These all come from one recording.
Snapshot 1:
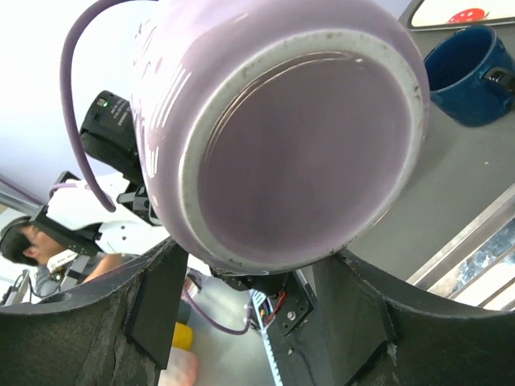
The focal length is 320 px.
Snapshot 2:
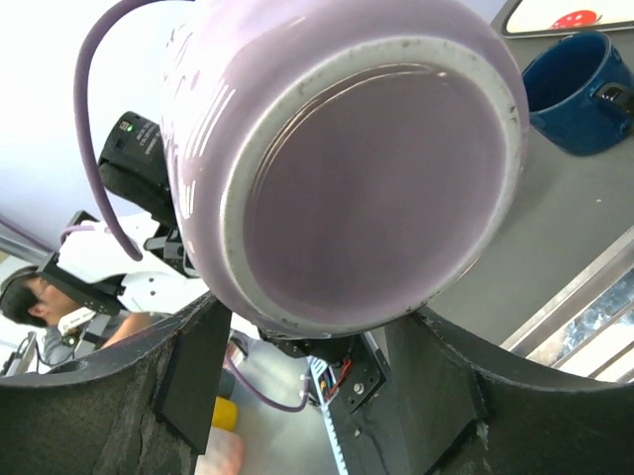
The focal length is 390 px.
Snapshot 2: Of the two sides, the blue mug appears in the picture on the right.
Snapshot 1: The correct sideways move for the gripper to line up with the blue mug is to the right.
